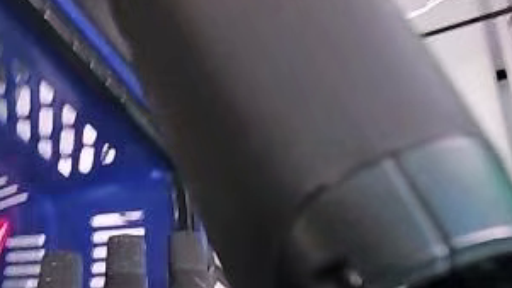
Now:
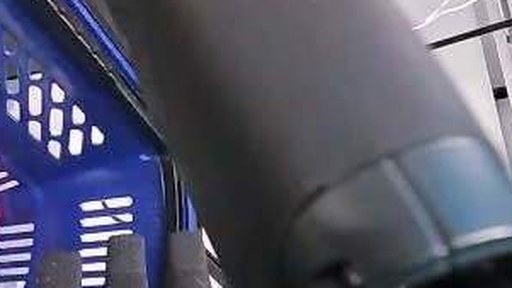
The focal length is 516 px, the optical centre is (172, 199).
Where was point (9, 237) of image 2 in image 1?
[19, 249]
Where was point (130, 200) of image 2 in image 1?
[142, 213]
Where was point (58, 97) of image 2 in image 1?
[70, 119]
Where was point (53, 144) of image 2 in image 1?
[64, 161]
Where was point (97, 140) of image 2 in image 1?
[109, 158]
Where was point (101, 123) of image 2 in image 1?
[113, 143]
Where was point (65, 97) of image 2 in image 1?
[76, 119]
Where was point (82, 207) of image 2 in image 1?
[94, 219]
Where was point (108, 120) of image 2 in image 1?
[120, 139]
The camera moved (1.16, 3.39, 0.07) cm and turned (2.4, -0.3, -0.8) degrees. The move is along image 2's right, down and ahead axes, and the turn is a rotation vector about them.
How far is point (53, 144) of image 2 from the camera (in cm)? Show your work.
Match in image 1: (64, 161)
Lens distortion: small
With the camera's turn undone = (64, 161) rotated by (-2.4, 0.3, 0.8) degrees = (67, 181)
Shift in y = 181 - 144 = 37 px
Pixels from centre = 181 - 199 = -18 px
Depth = (focal length * move down - pixels from centre * move ahead) / shift = (516 * 3.39 - (-18) * 0.07) / 37 = (1749.24 - (-1.26)) / 37 = 1750.5 / 37 = 47.3 cm
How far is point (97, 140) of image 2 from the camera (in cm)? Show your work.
Match in image 1: (109, 158)
Lens distortion: small
With the camera's turn undone = (109, 158) rotated by (-2.4, 0.3, 0.8) degrees = (112, 179)
Shift in y = 179 - 140 = 39 px
Pixels from centre = 179 - 199 = -20 px
Depth = (focal length * move down - pixels from centre * move ahead) / shift = (516 * 3.39 - (-20) * 0.07) / 39 = (1749.24 - (-1.4)) / 39 = 1750.64 / 39 = 44.9 cm
